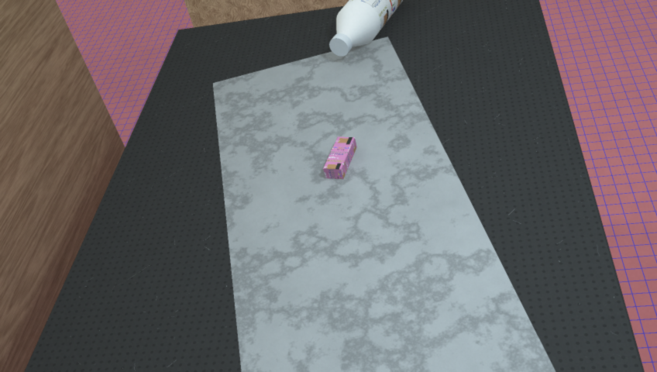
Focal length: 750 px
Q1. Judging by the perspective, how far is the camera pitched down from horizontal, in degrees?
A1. ~40 deg.

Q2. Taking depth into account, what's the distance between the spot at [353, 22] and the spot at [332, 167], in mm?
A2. ~283 mm.

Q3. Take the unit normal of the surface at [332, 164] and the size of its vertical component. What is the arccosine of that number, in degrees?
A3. ~2 deg.

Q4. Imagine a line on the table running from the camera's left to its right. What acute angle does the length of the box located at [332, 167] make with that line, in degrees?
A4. ~73 deg.

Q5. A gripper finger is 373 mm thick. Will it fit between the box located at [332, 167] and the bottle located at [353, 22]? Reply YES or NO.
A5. NO.

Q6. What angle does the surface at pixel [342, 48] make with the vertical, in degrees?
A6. ~0 deg.

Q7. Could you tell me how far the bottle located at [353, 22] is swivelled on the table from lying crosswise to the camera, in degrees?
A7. ~63 deg.

